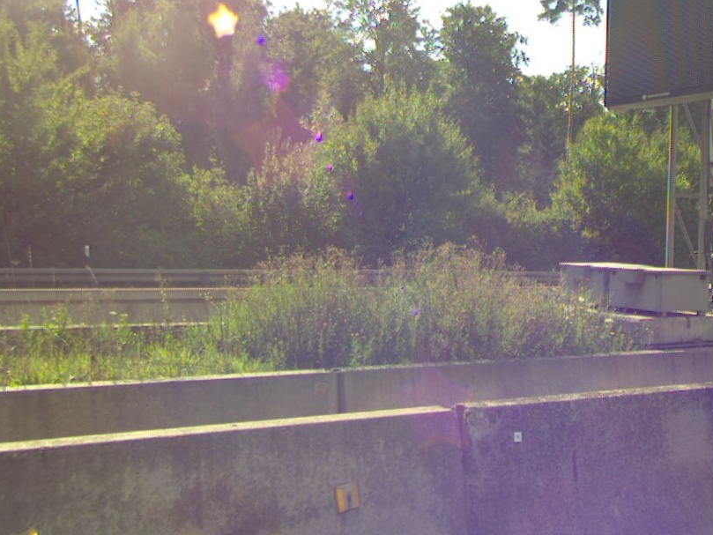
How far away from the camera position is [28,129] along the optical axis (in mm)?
23632

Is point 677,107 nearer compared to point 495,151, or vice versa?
point 677,107

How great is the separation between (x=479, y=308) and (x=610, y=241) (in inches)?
1219

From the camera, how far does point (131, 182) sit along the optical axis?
94.7 ft

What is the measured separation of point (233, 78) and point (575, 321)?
157 feet

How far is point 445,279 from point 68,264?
56.9 ft

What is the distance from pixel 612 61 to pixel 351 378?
4329mm

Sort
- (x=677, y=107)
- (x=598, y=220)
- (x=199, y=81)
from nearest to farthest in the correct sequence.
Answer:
1. (x=677, y=107)
2. (x=598, y=220)
3. (x=199, y=81)

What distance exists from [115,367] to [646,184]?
1349 inches

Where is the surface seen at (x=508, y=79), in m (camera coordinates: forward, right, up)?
(76.30, 13.53, 16.04)

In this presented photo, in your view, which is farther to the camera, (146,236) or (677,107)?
(146,236)

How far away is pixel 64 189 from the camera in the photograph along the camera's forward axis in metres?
25.8

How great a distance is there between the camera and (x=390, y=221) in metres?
31.6

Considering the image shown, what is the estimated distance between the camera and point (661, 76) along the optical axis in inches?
280

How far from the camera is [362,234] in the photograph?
3005 centimetres

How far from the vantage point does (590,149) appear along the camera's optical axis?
3727 cm

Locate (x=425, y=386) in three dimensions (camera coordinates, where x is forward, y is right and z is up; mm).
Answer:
(5126, 412, -674)

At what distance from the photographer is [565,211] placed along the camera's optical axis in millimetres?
36603

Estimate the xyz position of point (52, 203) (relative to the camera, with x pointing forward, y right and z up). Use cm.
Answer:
(2500, -864, 176)

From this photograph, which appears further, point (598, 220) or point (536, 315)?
point (598, 220)

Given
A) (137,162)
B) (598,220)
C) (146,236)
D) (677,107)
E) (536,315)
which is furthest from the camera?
(598,220)

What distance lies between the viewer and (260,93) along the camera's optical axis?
5172 cm

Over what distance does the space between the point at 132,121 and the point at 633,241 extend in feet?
65.7
